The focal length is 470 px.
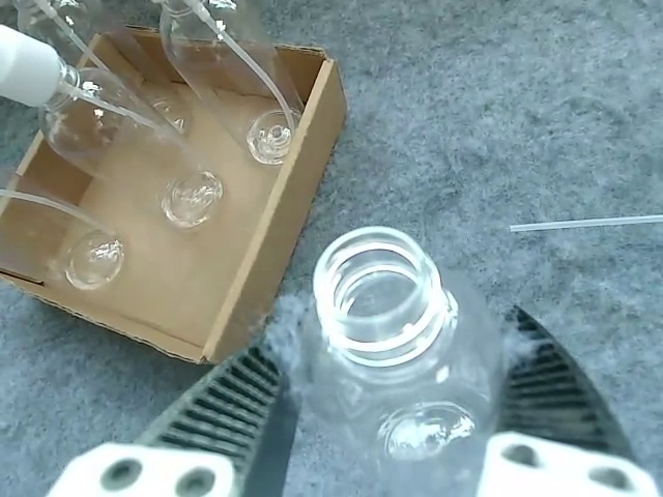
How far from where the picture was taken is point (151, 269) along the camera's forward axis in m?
0.26

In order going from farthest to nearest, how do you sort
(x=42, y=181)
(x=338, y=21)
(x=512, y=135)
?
1. (x=338, y=21)
2. (x=42, y=181)
3. (x=512, y=135)

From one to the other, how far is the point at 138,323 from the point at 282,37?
190 mm

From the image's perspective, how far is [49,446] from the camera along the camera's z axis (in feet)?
0.79

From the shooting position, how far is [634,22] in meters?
0.24

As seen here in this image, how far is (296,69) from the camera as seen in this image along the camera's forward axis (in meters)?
0.24

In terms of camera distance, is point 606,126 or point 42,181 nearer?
point 606,126

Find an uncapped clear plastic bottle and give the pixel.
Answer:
(388,415)

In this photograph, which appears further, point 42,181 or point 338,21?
point 338,21

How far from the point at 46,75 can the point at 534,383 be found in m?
0.18

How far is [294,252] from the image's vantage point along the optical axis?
243 mm

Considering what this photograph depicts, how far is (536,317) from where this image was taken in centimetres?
20.5

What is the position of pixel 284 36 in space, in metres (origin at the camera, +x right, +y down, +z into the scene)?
(-0.029, -0.131, 0.292)

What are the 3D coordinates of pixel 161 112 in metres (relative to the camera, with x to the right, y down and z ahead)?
(-0.106, -0.084, 0.292)

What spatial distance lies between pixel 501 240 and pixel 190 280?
0.16 m

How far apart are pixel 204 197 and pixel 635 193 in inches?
8.50

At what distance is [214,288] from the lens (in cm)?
24.5

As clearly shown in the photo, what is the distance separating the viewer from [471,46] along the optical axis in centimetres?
25.7
